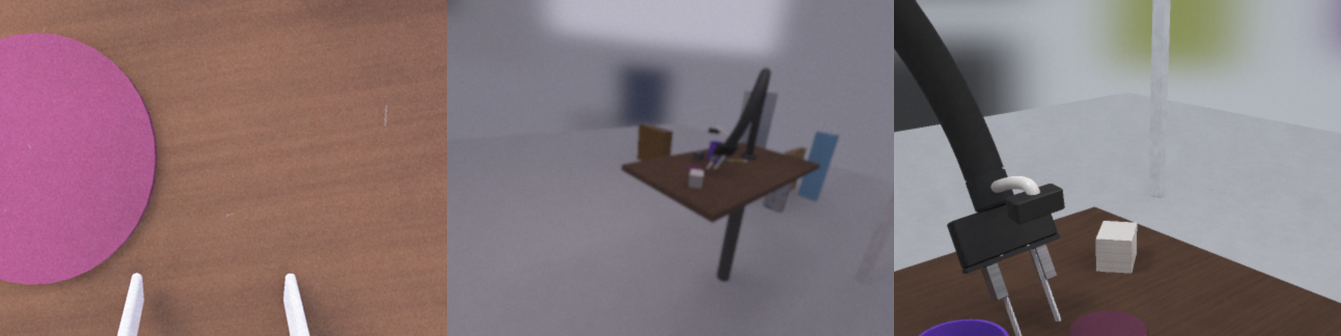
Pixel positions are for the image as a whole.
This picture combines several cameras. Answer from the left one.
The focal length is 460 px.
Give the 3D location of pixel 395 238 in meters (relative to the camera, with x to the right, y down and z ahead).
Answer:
(0.059, 0.024, 0.159)

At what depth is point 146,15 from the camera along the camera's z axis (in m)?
0.169

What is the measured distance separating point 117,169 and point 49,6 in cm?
6.7

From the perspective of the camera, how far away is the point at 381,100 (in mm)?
161

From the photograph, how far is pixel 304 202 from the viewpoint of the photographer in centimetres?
16.2

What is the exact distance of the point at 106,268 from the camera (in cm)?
16.8

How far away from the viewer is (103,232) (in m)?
0.164

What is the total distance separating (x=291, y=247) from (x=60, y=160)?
8.8cm

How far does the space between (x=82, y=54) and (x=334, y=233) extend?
11.0 centimetres

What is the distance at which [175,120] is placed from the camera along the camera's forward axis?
167 mm

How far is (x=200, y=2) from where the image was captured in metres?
0.168

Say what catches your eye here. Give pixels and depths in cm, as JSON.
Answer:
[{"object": "coaster", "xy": [41, 158], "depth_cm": 16.7}]

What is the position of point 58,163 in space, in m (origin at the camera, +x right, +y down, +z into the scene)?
(-0.059, -0.002, 0.166)

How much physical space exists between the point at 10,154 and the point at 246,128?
8.7 cm

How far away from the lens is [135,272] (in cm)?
16.7
